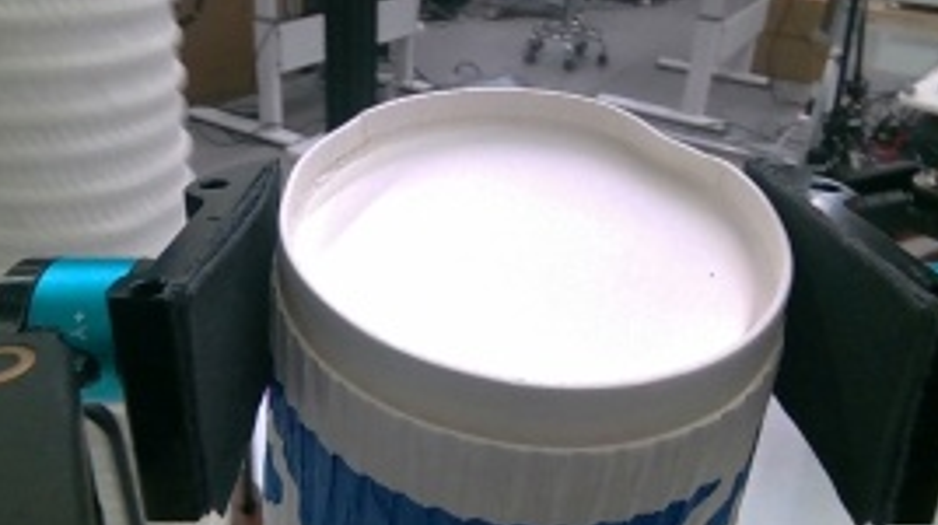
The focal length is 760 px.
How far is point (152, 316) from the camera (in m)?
0.07
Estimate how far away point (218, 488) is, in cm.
7.8
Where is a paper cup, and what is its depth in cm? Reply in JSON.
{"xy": [537, 260], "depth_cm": 8.8}
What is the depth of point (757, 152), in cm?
254.4
